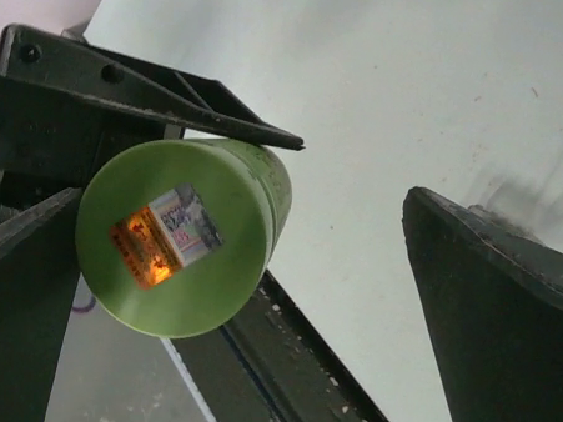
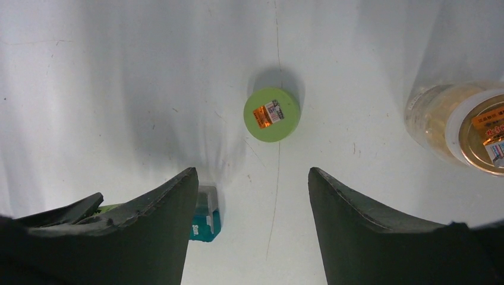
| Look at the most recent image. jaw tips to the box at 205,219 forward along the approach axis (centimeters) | 2.6 |
